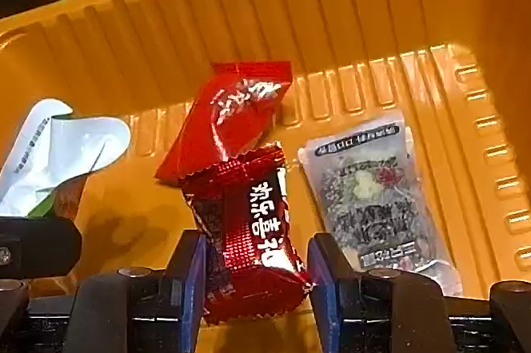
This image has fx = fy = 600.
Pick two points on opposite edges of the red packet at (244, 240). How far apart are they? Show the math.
True size ≈ 4.2 cm
Endpoints: (228, 160), (261, 317)
Size in the image = √((261 - 228)² + (317 - 160)²) = 160 px
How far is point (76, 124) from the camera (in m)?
0.196
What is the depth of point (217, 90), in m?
0.259
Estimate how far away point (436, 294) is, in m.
0.089
